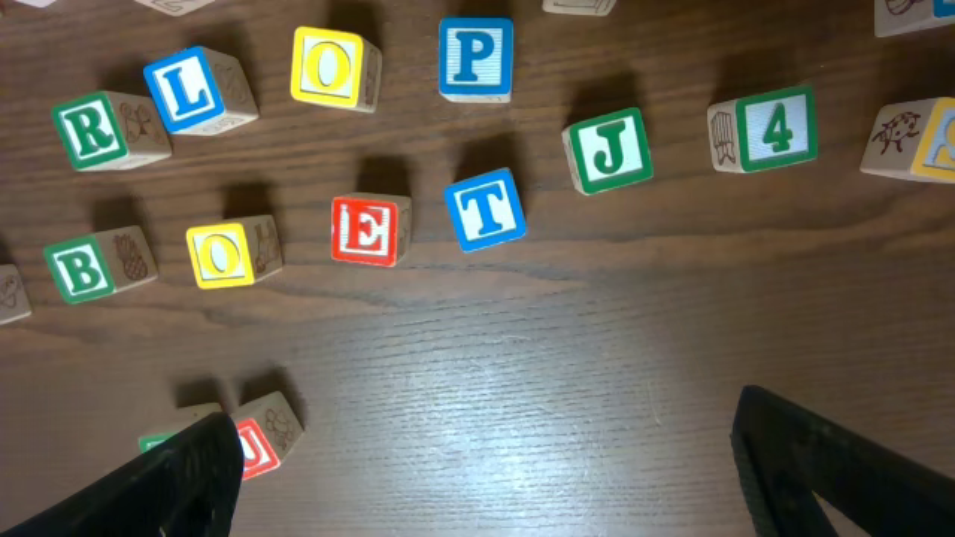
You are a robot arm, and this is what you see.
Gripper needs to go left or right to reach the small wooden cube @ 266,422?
That's left.
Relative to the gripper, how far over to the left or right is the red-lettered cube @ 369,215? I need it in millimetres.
47 millimetres left, more or less.
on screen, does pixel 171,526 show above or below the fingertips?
In the picture, pixel 171,526 is below the fingertips.
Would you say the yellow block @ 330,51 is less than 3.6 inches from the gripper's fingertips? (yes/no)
No.
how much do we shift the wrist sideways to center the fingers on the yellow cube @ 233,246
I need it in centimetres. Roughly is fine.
Should be 11 centimetres left.
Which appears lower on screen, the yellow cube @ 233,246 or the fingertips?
The fingertips are lower in the image.
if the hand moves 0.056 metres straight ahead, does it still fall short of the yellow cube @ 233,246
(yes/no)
Yes.
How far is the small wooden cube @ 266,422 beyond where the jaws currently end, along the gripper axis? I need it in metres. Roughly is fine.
That'd be 0.12 metres.
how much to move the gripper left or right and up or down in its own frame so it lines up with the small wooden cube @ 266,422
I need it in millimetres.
The gripper should go 109 millimetres left and 109 millimetres down.
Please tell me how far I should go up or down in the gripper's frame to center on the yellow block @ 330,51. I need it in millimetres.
For the arm to point straight at the yellow block @ 330,51, its up/down shift in the gripper frame is 69 millimetres up.
